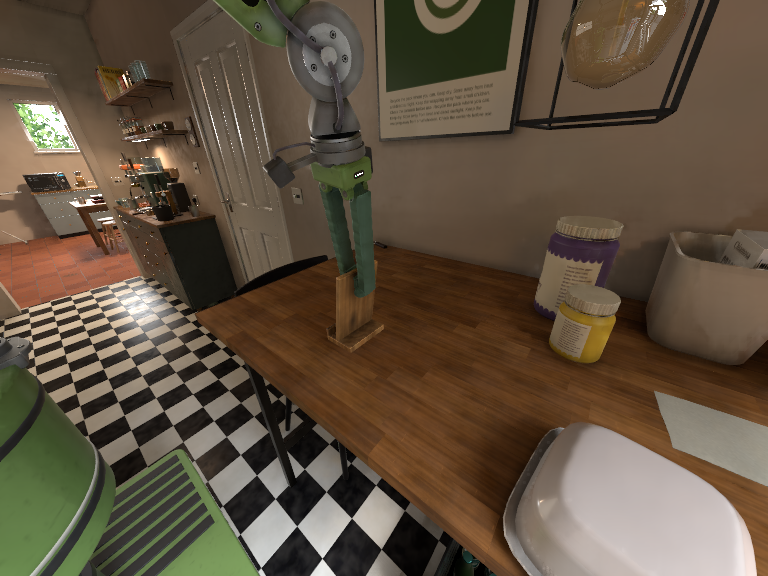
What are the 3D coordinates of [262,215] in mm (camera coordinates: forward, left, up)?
(1893, 852, 509)

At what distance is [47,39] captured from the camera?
7.884 ft

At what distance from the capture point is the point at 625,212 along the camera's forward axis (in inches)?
27.56

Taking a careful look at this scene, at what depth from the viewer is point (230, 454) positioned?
4.458 feet

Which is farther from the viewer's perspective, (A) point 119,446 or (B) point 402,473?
(A) point 119,446

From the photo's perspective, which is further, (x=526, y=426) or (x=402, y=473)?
(x=526, y=426)

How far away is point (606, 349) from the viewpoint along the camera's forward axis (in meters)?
0.57

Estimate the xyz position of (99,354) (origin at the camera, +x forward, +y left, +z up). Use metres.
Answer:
(2.090, 2.203, -0.515)

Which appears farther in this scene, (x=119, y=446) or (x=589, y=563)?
(x=119, y=446)

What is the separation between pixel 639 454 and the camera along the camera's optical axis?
30.3cm

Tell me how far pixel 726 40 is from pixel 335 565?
176.5 centimetres

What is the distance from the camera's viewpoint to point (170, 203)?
2317 mm

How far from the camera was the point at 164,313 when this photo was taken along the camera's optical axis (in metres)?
2.61

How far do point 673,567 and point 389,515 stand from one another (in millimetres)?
1155

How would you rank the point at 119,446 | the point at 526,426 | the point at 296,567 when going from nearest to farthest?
the point at 526,426, the point at 296,567, the point at 119,446

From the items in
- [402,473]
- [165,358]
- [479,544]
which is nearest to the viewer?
[479,544]

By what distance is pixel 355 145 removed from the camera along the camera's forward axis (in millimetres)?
328

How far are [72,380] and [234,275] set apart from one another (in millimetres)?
1281

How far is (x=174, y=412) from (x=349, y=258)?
1.80 metres

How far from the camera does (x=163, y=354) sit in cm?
206.5

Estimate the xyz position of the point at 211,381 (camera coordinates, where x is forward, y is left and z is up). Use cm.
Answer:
(180.2, 115.1, -62.4)

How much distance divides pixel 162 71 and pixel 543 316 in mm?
2919

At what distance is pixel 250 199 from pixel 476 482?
2085mm
